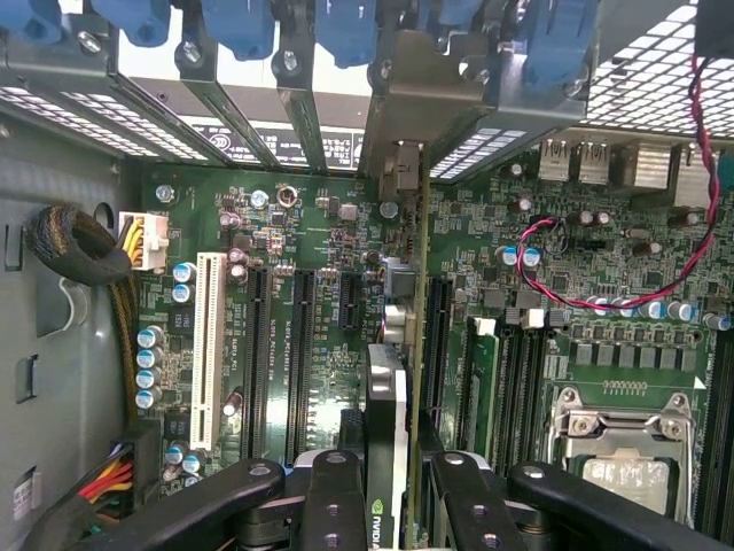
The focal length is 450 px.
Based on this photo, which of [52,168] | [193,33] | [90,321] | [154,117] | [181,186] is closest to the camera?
[193,33]

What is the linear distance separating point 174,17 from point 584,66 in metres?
0.087

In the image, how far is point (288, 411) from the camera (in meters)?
0.211

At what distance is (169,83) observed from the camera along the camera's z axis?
99 millimetres

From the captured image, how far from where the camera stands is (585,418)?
8.51 inches

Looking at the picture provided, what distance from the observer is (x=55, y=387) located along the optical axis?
16.1 cm

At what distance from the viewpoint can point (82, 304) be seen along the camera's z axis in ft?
0.539

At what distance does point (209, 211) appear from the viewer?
0.669 ft

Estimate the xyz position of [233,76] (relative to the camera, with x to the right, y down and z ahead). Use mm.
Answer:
(-29, -44, 97)

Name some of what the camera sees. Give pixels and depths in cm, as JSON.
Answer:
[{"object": "graphics card", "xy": [387, 431], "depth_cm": 12.8}]

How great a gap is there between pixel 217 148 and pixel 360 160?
0.054 meters

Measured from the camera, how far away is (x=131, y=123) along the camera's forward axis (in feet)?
0.440

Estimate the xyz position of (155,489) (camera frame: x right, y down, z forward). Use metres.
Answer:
(-0.093, 0.092, 0.198)

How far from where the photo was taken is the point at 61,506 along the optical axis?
15.5 cm

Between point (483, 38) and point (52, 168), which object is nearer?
point (483, 38)

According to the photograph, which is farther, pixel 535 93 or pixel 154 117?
pixel 154 117

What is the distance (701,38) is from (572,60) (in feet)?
0.070

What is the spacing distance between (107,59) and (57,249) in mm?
72
